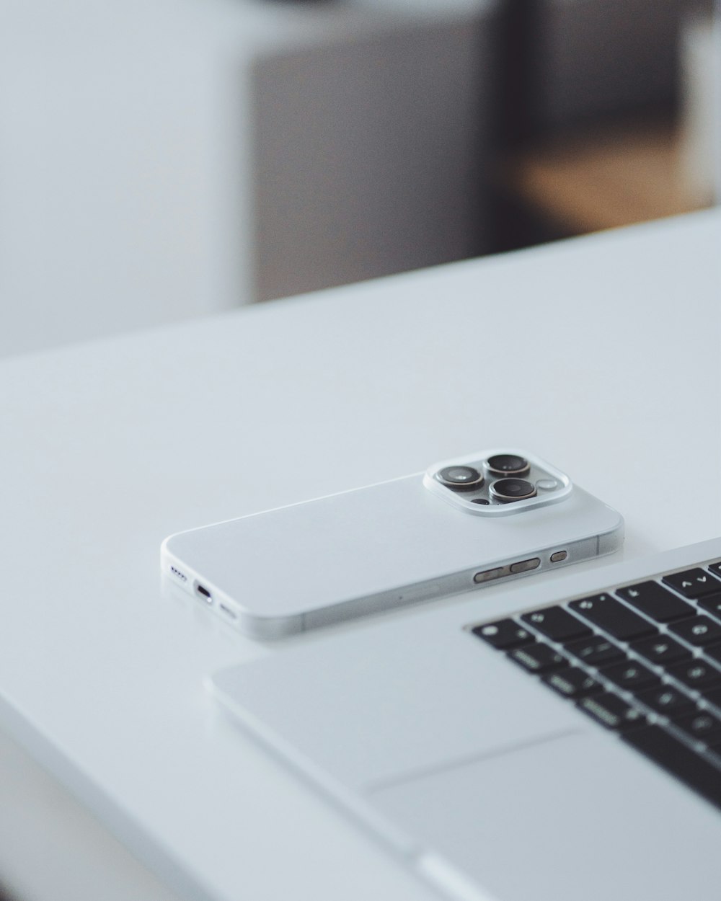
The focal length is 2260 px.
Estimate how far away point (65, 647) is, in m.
0.618
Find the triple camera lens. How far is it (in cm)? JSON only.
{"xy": [500, 485], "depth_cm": 67.9}
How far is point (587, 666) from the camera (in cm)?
58.2
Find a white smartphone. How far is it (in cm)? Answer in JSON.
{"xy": [392, 543], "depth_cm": 65.3}
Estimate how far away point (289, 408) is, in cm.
76.8
